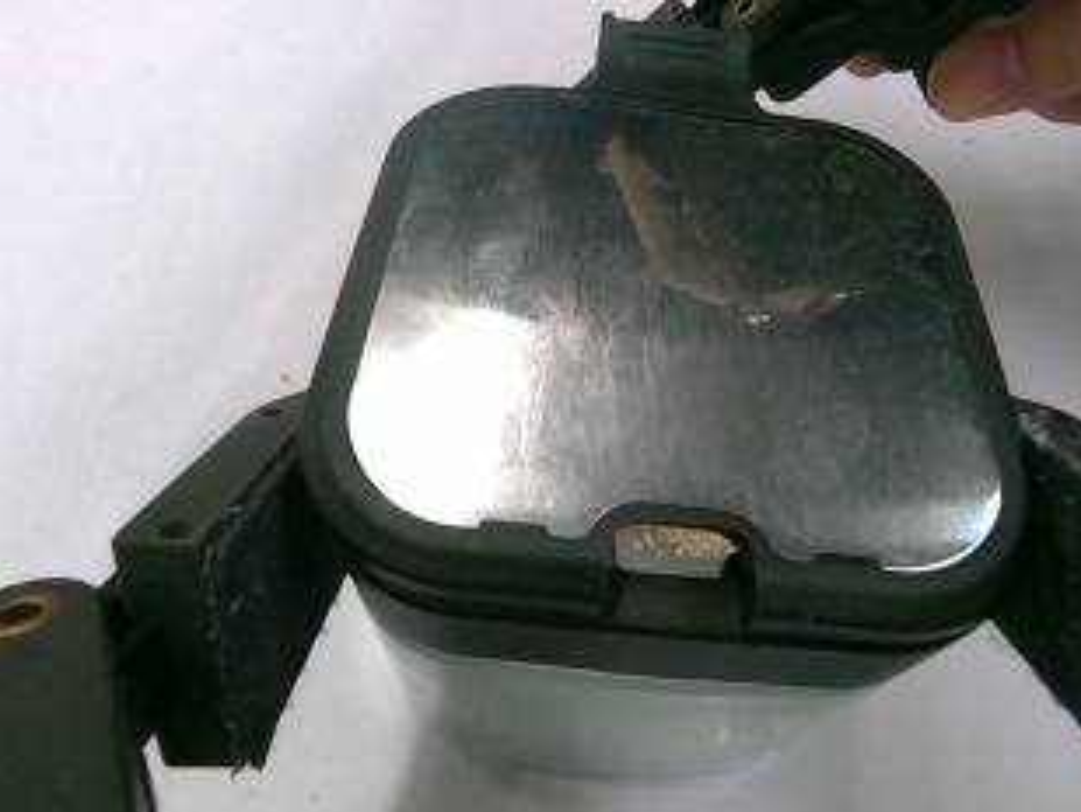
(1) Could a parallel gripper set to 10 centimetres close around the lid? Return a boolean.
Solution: true
